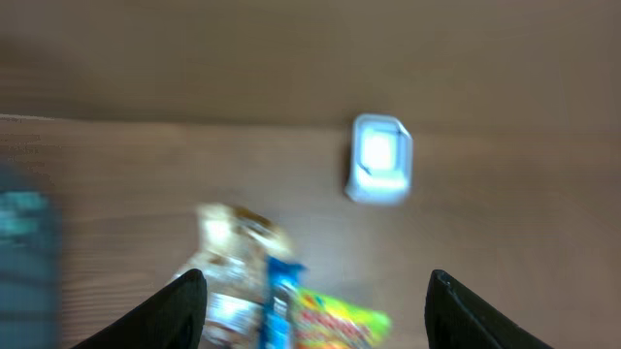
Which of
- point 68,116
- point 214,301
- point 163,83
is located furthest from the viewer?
point 68,116

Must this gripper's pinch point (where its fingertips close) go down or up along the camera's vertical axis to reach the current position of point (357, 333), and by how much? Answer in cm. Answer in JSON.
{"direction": "down", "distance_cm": 19.0}

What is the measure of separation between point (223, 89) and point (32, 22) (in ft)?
0.791

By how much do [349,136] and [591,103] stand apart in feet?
1.561

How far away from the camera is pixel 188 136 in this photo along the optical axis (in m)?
0.559

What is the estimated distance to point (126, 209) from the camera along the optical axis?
491 millimetres

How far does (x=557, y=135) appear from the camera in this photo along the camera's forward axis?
0.714m

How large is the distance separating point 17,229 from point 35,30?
0.248m

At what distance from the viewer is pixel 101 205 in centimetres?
48.7

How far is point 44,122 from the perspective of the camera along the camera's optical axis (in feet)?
1.714

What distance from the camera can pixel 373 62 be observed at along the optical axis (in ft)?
1.569

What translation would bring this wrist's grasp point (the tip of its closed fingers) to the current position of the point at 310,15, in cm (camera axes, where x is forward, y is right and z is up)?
(30.2, -0.1, 23.6)

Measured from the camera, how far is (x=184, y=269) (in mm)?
472

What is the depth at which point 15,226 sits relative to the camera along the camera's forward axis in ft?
1.089

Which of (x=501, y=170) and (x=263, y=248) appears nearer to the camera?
(x=263, y=248)

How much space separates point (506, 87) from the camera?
55.2 centimetres

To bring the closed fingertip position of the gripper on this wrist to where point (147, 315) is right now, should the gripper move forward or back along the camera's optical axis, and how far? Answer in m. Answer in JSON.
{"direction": "back", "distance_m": 0.028}

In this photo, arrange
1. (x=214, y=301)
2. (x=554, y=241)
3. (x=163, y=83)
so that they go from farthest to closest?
(x=554, y=241), (x=163, y=83), (x=214, y=301)

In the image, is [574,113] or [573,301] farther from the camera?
[574,113]

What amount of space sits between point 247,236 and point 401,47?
0.366 meters

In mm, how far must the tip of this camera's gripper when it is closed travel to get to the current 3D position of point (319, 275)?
427

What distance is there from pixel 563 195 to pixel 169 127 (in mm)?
798

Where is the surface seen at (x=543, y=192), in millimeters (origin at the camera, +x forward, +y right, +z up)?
(648, 482, -35)

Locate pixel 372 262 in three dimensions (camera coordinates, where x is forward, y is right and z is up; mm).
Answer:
(526, 101, -145)

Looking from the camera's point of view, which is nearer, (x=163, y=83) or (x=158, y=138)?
(x=163, y=83)

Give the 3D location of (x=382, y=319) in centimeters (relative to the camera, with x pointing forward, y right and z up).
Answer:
(44.8, 10.1, -20.6)

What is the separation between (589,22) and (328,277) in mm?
524
